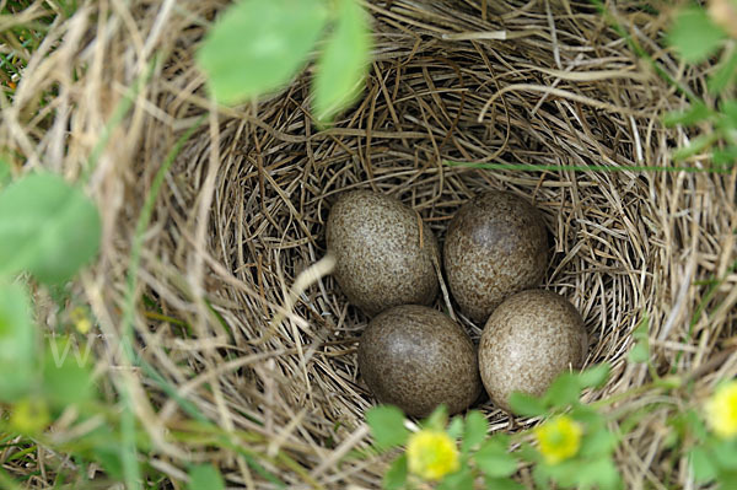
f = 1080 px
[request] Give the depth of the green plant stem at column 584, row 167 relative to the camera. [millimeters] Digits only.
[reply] 152
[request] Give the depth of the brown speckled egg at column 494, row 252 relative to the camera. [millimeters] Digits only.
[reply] 183
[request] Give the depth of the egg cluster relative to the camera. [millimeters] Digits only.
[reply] 185
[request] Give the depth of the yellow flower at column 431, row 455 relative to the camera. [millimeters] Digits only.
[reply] 129
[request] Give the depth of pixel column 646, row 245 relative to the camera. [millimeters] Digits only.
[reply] 167
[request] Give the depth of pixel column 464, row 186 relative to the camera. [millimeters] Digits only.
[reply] 198
